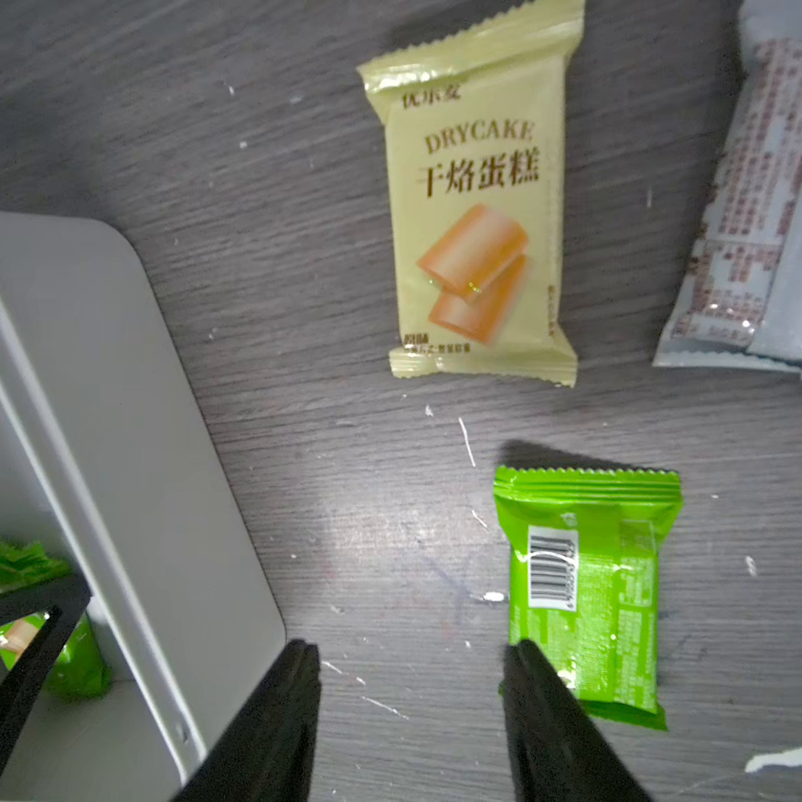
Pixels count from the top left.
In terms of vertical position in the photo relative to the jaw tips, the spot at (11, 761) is further down.
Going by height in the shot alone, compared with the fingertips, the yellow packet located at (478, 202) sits higher.
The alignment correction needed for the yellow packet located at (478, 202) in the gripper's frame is 13 mm right and 79 mm up.
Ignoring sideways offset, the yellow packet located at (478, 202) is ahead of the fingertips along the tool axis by 63 mm.
